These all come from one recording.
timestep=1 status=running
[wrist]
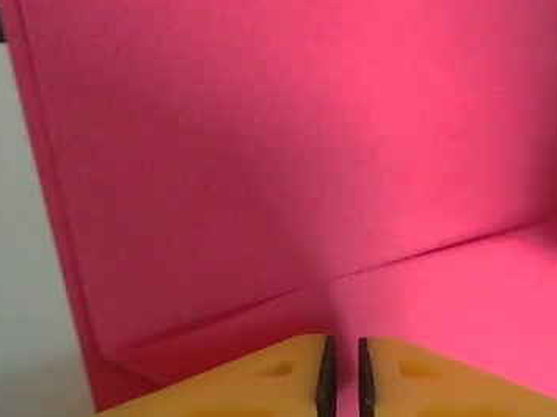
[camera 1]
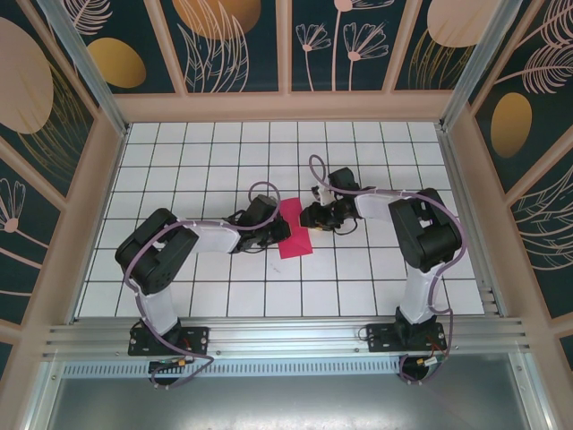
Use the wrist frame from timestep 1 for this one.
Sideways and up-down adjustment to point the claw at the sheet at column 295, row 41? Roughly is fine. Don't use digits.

eight millimetres left, forty-four millimetres up

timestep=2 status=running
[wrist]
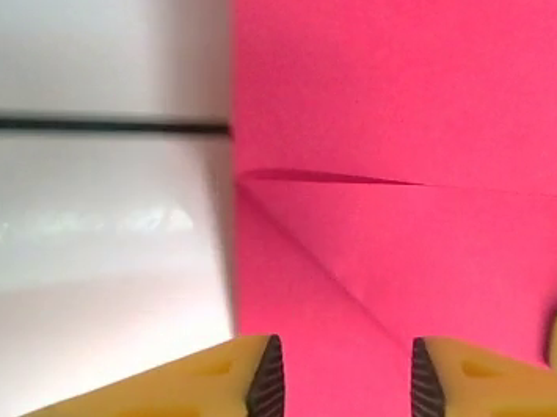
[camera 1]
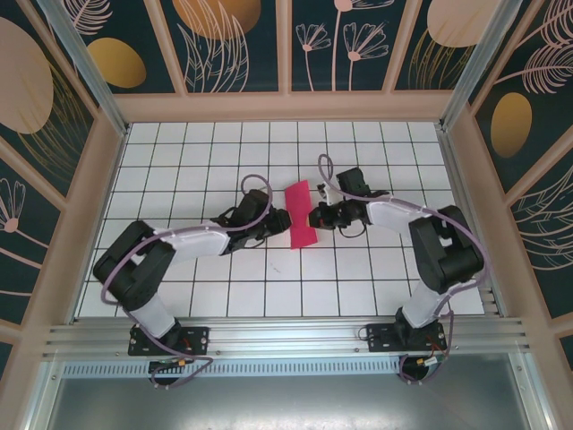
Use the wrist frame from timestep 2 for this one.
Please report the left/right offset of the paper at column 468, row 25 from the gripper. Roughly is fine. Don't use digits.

twenty-four millimetres right

